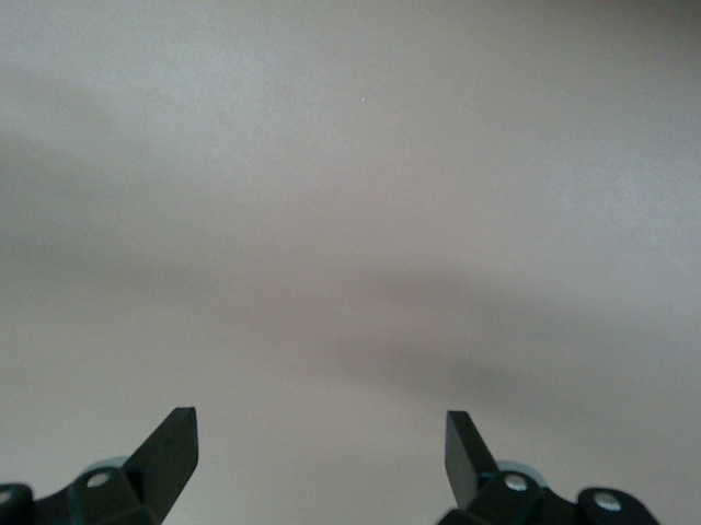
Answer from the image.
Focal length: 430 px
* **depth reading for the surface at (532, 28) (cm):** 38
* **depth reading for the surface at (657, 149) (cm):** 40
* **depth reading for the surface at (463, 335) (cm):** 44
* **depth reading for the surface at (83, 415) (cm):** 47
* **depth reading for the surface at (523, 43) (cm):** 39
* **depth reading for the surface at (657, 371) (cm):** 45
